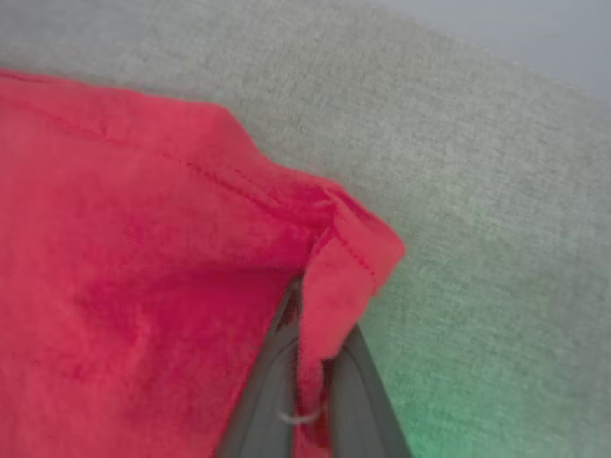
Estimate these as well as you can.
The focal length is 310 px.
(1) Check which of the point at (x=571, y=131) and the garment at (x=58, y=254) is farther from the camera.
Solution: the point at (x=571, y=131)
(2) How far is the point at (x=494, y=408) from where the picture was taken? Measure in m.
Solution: 0.105 m
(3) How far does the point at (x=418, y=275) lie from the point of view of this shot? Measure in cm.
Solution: 10.9 cm
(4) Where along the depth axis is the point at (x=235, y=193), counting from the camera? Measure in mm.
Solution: 110 mm
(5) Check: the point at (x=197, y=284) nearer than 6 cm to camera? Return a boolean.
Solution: false
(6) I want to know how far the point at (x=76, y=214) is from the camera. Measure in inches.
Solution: 4.2 in
